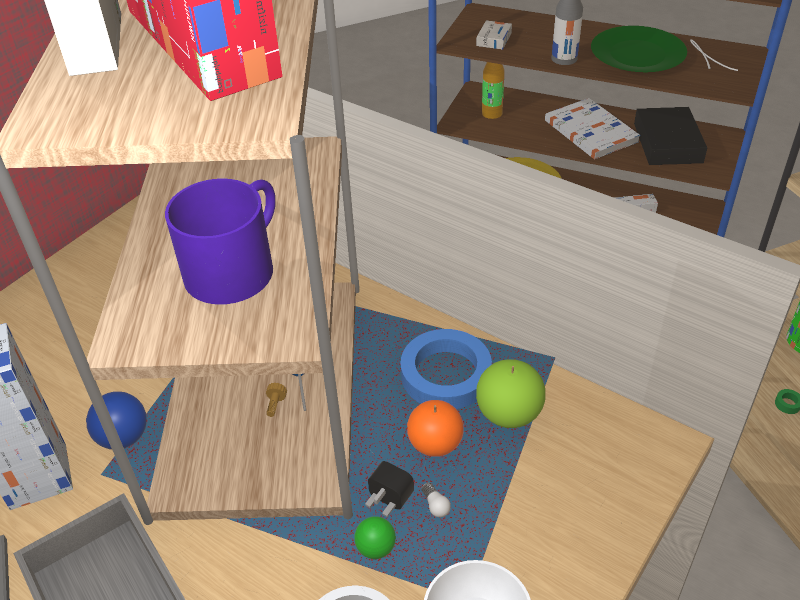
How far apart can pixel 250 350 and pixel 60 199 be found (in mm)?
609

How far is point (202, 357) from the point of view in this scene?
2.622ft

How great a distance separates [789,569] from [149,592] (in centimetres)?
141.4

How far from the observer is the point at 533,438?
3.382 feet

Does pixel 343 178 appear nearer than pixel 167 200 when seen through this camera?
No

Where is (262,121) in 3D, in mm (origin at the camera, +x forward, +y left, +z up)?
(646, 100, 129)

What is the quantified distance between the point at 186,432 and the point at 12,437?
0.628 feet

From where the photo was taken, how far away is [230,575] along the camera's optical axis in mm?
919

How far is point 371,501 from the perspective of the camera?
964 millimetres

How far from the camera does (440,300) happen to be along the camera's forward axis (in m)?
1.436

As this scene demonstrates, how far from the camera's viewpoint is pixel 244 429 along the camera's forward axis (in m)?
1.033

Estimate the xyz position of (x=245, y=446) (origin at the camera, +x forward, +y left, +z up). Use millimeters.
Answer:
(1016, 176, -167)

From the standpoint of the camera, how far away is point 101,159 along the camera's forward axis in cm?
63.8

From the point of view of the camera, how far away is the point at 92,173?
129.6 cm

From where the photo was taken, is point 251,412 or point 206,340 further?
point 251,412

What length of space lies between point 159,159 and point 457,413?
0.488 m

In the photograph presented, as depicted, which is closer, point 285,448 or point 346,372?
point 285,448
